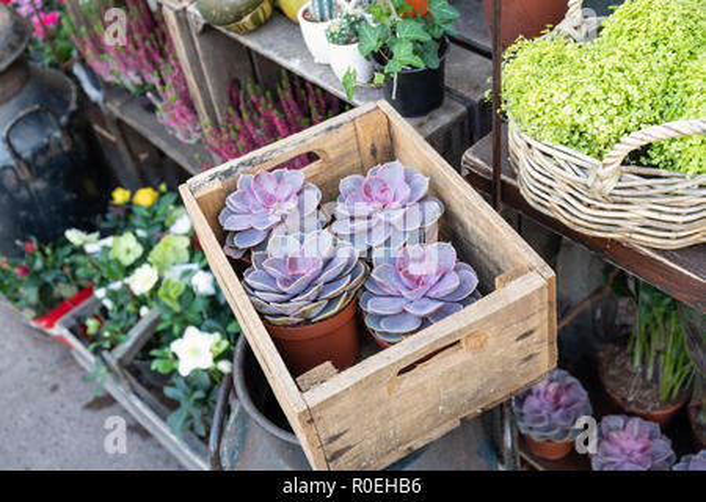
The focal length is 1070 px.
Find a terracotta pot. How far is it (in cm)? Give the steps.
Position in the image: (319, 342)
Endpoints: (280, 352), (356, 333)
Apparent size = √((356 − 280)² + (352 − 333)²) = 78 px
True size ≈ 9.7 cm
Distance = focal length × true size / apparent size = 1070 × 9.7 / 78 = 133.1 cm
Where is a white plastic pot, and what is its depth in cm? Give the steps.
Position in the image: (350, 61)
Endpoints: (328, 47), (371, 76)
Apparent size = √((371 − 328)² + (76 − 47)²) = 52 px
True size ≈ 7.5 cm
Distance = focal length × true size / apparent size = 1070 × 7.5 / 52 = 154.3 cm
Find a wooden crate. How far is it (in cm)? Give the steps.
Position in the image: (463, 338)
Endpoints: (291, 137), (469, 413)
Apparent size = √((469 − 291)² + (413 − 137)²) = 328 px
True size ≈ 38.0 cm
Distance = focal length × true size / apparent size = 1070 × 38.0 / 328 = 124.0 cm
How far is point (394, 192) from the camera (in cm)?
129.9
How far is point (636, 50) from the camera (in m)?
1.194
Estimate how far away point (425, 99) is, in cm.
152.0
